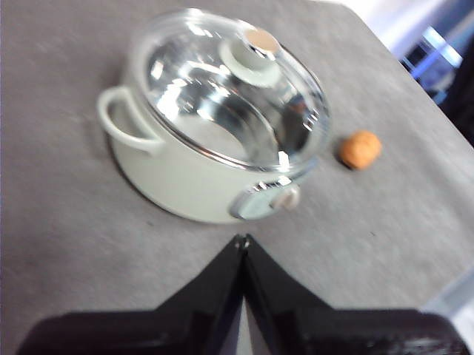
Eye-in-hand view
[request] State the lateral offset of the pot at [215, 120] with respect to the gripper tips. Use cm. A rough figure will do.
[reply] 4 centimetres to the left.
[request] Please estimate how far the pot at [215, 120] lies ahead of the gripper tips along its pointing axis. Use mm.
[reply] Approximately 394 millimetres.
